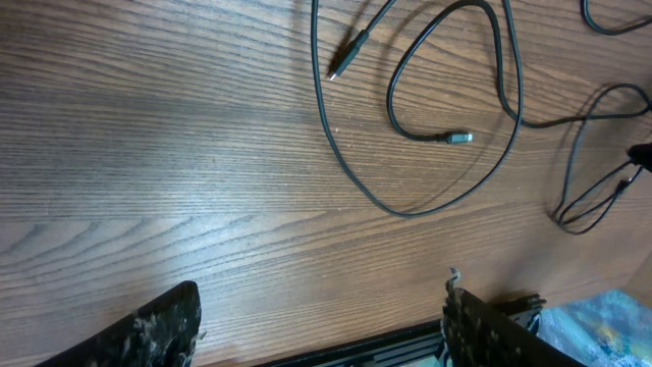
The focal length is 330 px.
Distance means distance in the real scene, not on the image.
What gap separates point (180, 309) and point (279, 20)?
19.3 cm

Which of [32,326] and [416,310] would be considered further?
[416,310]

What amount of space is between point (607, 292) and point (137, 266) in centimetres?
99.4

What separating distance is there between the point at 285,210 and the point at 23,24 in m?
0.201

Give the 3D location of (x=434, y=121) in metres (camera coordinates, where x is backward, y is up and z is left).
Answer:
(-0.314, 0.059, -0.102)

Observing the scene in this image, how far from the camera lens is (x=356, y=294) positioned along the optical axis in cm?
39.0

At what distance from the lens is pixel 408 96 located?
287 mm

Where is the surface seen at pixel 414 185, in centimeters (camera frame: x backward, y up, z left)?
(-34.2, -0.1, -9.0)

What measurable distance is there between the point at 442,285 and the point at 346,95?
32.6 cm

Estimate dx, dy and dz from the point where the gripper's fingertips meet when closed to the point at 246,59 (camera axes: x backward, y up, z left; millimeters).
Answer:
(-125, 117, 53)

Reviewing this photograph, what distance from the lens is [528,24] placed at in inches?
11.97

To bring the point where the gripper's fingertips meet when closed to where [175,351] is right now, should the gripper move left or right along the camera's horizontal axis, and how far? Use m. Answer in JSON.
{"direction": "left", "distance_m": 0.037}

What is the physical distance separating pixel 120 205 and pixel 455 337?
9.12 inches

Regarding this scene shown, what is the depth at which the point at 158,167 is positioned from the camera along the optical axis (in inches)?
9.06

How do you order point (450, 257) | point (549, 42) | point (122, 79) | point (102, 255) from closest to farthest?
point (122, 79) → point (102, 255) → point (549, 42) → point (450, 257)

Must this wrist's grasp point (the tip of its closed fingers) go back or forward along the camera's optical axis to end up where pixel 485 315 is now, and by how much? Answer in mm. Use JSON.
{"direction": "back", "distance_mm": 21}

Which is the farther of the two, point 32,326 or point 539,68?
point 539,68

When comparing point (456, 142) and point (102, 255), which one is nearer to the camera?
point (102, 255)

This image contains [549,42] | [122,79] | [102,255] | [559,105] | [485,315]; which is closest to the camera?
[485,315]

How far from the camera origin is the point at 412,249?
394 mm

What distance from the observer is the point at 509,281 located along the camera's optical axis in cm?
54.2

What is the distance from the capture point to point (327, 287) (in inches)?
14.30

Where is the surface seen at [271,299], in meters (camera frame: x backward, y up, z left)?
(-0.336, -0.117, 0.056)

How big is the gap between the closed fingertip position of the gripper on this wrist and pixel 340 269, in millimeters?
270

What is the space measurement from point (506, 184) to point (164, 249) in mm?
385

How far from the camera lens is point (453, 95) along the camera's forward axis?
1.008 ft

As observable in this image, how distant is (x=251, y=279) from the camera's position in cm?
31.3
